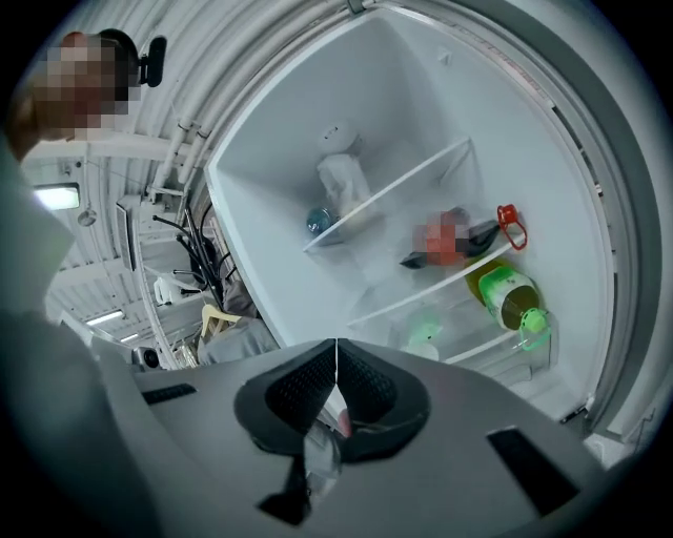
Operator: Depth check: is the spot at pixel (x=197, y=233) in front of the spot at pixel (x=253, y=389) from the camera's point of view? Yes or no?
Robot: no
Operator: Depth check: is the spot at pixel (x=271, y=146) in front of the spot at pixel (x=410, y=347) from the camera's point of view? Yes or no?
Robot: yes
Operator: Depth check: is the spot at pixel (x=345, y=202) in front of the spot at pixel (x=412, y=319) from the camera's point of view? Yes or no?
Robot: yes
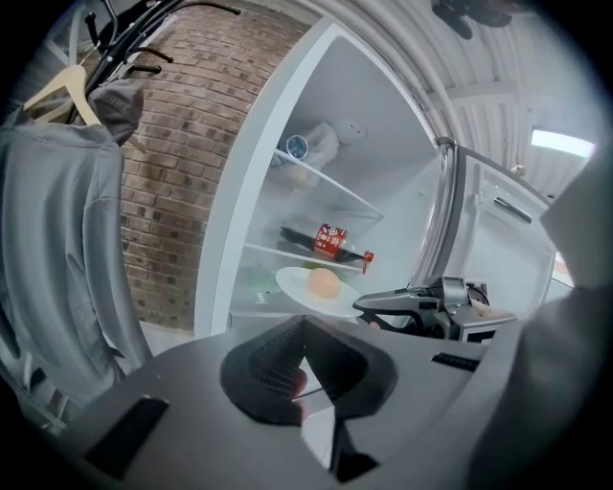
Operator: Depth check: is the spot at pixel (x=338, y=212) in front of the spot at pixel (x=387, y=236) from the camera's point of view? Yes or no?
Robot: no
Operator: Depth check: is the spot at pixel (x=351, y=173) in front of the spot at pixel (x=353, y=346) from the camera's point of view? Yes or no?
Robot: no
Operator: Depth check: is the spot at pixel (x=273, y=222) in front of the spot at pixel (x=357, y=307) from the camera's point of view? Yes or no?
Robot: no
